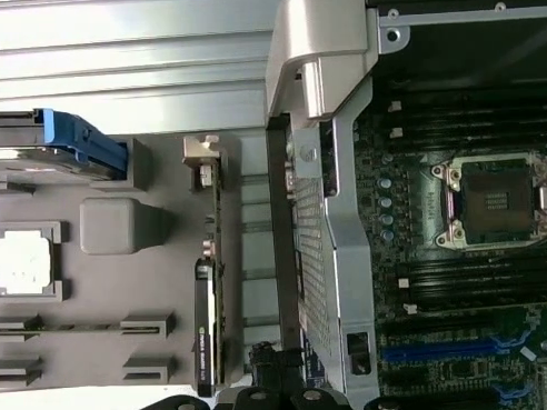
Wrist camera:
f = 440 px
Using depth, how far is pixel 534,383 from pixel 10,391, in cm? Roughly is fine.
44 cm
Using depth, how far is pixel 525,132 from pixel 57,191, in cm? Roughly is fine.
38 cm
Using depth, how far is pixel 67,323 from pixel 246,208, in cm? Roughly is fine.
18 cm
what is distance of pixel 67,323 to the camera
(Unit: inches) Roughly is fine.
I'd estimate 14 in.
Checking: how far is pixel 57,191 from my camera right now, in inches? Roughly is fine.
Pixel 57,191 sits about 14 in away.
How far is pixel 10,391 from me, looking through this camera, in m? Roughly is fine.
I'd say 0.35 m.
